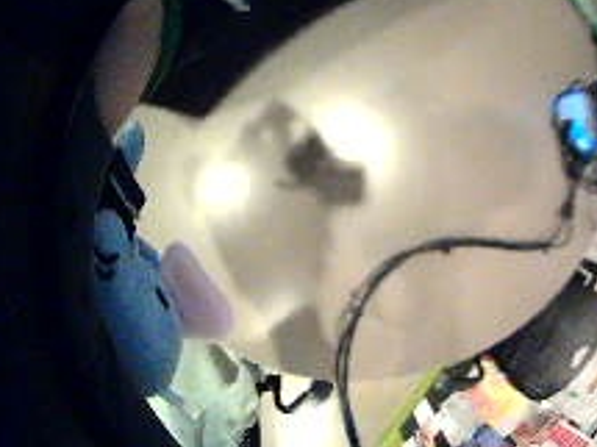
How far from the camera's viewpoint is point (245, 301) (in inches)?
8.29

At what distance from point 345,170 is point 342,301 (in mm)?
125

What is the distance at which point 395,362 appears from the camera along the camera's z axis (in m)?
0.23

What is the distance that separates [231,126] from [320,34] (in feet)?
0.32

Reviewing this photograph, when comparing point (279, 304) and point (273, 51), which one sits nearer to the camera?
point (273, 51)

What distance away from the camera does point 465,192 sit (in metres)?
0.15

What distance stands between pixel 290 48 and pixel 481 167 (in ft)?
0.66

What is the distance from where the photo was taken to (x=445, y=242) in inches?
6.52

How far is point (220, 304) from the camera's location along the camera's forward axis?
8.47 inches

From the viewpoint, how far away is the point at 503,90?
11.2cm

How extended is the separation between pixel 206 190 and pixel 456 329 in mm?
321

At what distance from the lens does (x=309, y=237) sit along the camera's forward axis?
0.18m

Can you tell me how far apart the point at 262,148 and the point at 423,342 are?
281 mm

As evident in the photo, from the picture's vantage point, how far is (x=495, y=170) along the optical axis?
139 mm

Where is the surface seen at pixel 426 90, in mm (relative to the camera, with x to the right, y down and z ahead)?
(94, -112, 129)

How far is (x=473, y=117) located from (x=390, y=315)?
22.1cm

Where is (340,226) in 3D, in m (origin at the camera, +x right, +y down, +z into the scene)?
(0.034, 0.002, 0.174)

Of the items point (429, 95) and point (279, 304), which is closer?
point (429, 95)

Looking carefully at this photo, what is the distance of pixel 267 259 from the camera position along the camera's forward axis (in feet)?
0.63

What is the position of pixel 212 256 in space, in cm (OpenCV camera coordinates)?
(-8.0, 2.9, 19.6)
